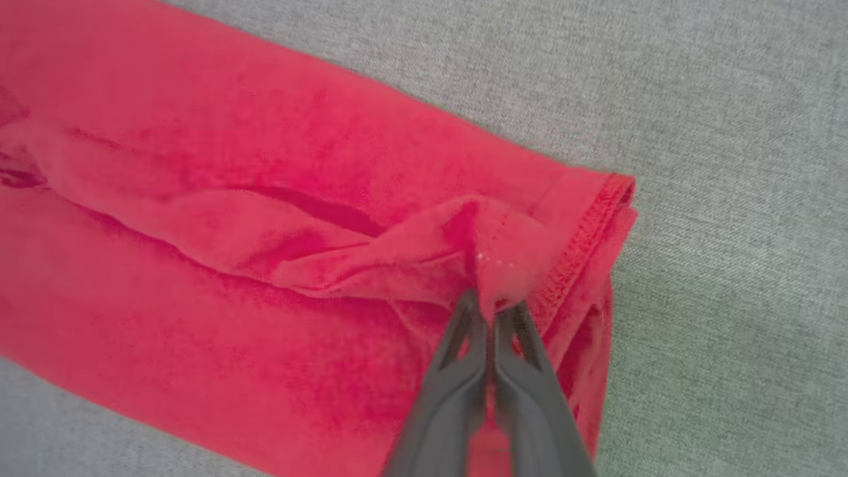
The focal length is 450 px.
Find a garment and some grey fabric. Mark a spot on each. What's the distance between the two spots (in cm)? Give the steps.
Garment: at (209, 225), depth ≈ 14.9 cm
Grey fabric: at (794, 57), depth ≈ 14.8 cm
Difference across the image ≈ 20.4 cm
Depth difference = 14.9 − 14.8 = 0.1 cm
Total distance = √(difference across the image² + depth difference²) = √(20.4² + 0.1²) = 20.4 cm
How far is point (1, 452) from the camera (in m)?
0.173
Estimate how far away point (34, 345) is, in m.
0.160
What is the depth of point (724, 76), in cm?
14.9
